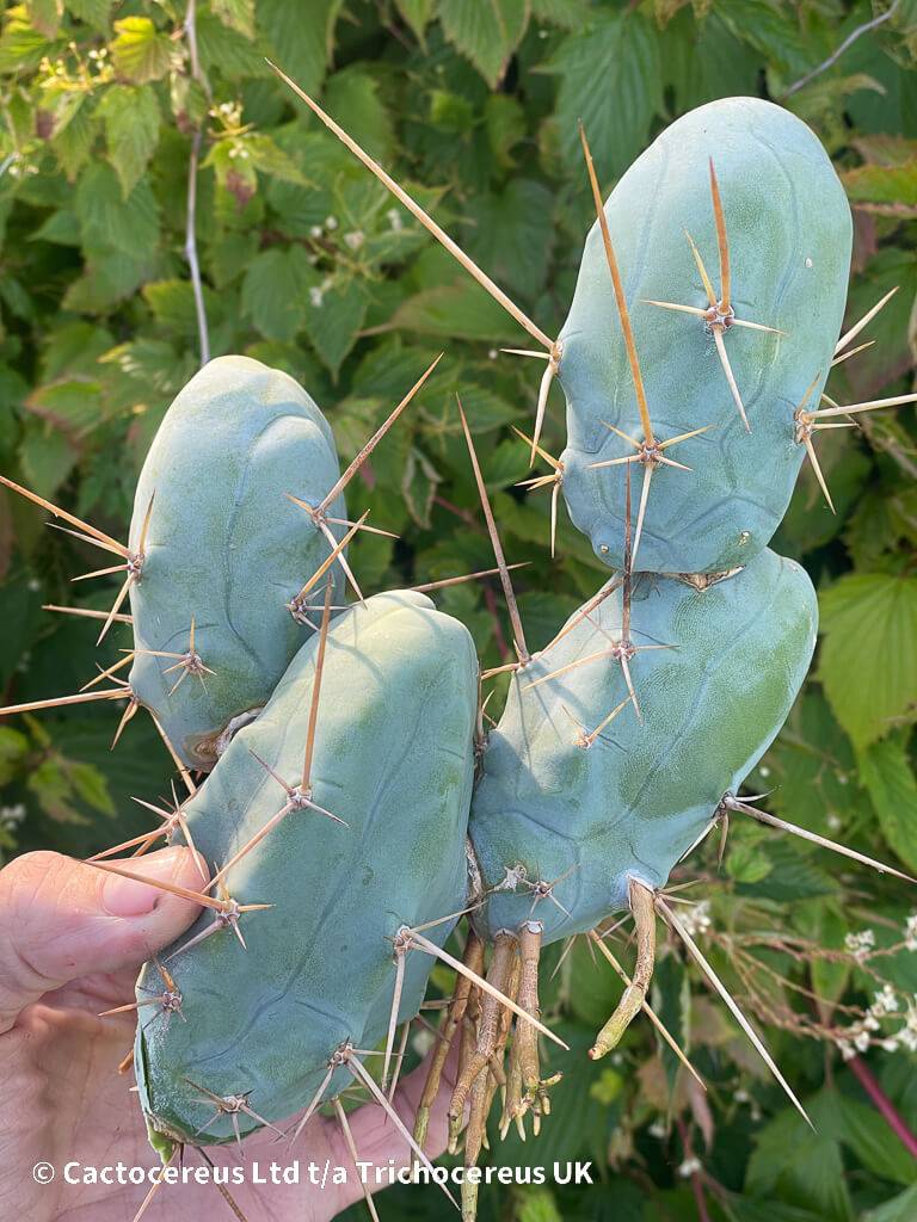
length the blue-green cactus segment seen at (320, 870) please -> 9.9 cm.
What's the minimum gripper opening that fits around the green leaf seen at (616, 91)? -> 4.6 cm.
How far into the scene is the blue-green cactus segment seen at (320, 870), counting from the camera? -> 29.5 cm.
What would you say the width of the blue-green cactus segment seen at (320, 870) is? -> 4.9 cm.
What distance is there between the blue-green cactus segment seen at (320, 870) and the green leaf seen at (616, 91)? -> 26.5 cm.
